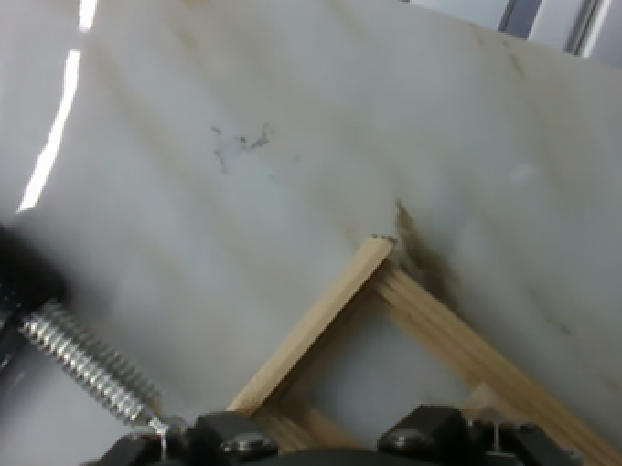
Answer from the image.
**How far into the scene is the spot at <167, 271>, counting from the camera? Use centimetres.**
Approximately 29.0 centimetres.

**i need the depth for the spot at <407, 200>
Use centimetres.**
26.9 centimetres or so.

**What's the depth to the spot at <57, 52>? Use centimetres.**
Approximately 29.1 centimetres.

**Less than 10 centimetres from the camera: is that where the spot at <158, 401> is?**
No

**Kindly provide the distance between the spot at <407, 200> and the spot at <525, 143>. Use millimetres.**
Best guess: 42 millimetres.

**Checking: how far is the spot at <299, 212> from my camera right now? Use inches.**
10.9 inches from the camera.

